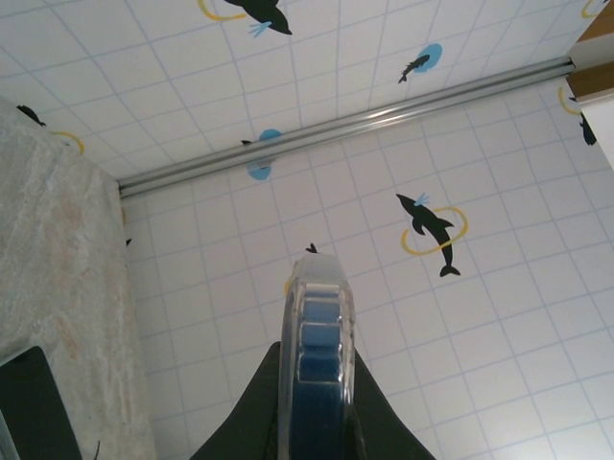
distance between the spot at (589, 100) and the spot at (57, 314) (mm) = 1379
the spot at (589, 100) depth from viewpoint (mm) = 1083
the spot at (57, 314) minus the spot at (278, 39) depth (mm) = -82
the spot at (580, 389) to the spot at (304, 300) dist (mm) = 781
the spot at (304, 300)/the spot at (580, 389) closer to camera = spot at (304, 300)
